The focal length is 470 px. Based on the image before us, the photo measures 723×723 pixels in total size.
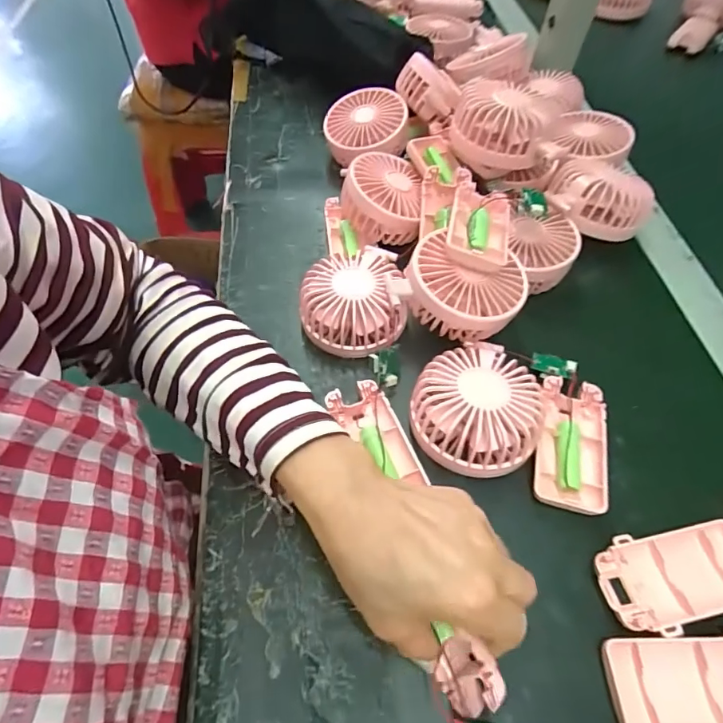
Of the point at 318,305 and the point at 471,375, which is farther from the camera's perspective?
the point at 318,305

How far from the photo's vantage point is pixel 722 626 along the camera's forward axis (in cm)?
27.6

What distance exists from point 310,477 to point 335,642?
119 millimetres

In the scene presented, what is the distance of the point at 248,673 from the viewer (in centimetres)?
27.2

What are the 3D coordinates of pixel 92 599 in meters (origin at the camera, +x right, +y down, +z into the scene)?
(-0.104, 0.091, 0.180)

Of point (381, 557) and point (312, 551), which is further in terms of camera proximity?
point (312, 551)

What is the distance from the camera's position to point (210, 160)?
1.289 metres

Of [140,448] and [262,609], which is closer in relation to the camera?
[140,448]

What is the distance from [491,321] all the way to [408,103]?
283 mm

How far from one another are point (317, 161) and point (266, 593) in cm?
42.4

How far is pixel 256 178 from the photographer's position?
0.490 meters

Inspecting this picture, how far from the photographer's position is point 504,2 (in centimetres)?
74.2

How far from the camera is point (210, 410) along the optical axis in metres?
0.265

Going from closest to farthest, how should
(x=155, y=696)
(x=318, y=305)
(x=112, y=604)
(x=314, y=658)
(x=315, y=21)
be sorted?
(x=112, y=604) < (x=155, y=696) < (x=314, y=658) < (x=318, y=305) < (x=315, y=21)

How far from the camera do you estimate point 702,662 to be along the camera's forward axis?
0.899ft

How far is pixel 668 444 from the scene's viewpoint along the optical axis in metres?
0.350

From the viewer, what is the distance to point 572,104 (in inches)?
20.81

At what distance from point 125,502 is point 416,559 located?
0.434 ft

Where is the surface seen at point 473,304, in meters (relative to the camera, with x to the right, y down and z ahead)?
(0.083, -0.043, 0.355)

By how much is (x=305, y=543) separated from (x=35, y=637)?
0.172 m

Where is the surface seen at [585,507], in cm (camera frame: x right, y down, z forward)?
(14.3, 9.3, 31.2)

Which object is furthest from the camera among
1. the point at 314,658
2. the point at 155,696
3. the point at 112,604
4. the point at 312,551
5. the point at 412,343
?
the point at 412,343

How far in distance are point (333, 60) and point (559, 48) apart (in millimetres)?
292
